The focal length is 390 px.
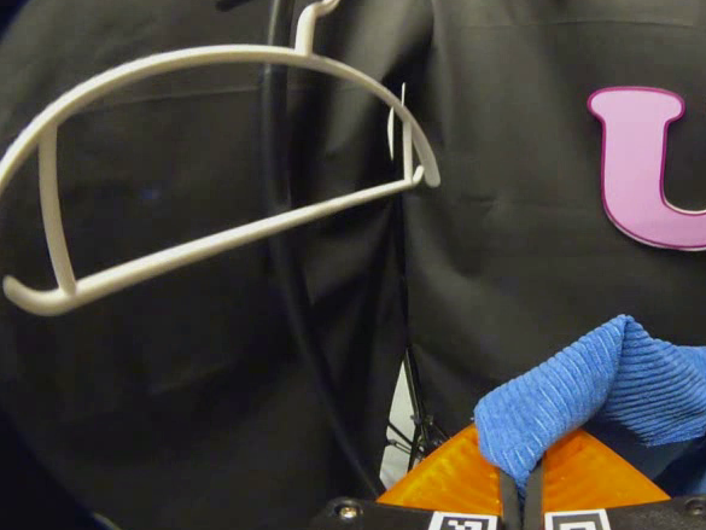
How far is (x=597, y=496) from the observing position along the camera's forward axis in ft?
0.22

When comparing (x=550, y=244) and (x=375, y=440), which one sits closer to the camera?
(x=550, y=244)

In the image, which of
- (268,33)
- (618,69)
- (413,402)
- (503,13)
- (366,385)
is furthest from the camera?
(413,402)

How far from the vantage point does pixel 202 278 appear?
480 mm

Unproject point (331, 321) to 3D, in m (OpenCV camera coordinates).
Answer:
(-0.040, 0.103, 0.631)

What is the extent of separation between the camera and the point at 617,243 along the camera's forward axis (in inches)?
19.27

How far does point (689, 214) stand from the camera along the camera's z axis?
0.40 m

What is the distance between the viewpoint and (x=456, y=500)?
0.261 ft

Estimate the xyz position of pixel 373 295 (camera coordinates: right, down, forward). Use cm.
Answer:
(3.6, 6.1, 70.5)

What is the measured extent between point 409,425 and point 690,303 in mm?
770

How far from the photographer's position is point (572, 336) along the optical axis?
567 mm

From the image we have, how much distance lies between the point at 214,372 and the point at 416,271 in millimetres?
425

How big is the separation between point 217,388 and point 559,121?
69.9 centimetres

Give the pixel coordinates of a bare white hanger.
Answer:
[168,180]

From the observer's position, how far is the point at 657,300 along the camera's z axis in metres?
0.46

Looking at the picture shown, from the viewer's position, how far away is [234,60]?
14.6 centimetres

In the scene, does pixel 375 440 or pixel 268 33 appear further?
pixel 375 440

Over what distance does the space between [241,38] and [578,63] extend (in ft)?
1.71
